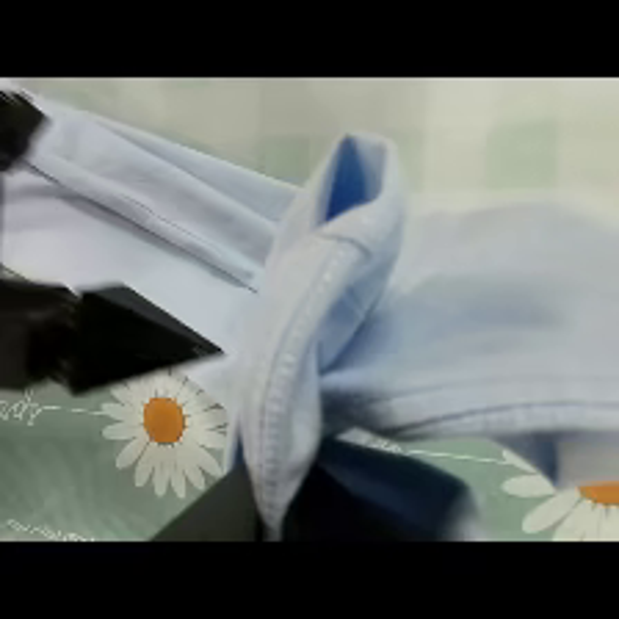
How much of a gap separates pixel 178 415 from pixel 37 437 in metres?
0.150

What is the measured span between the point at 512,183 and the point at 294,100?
0.160m

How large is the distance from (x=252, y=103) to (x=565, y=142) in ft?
0.690

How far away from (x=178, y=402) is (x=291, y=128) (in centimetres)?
22.5

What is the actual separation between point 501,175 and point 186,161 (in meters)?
0.223

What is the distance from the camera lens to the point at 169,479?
0.515m

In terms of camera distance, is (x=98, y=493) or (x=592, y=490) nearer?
(x=592, y=490)

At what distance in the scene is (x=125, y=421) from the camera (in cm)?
52.6

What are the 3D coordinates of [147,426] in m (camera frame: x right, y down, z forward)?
(-0.099, 0.068, 0.518)

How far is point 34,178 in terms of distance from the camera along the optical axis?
0.498 metres

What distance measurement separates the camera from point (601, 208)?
1.247ft

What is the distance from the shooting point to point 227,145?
0.468m

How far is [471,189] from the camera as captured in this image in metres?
0.408

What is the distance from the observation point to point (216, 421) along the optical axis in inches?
19.35

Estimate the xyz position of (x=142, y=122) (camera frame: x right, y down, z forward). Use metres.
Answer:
(-0.098, -0.172, 0.492)

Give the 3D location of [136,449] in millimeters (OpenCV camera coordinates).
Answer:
(-109, 87, 525)

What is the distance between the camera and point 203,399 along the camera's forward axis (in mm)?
494

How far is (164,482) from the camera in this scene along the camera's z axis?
518 millimetres

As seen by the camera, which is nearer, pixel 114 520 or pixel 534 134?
pixel 534 134

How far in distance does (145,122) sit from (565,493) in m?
0.398
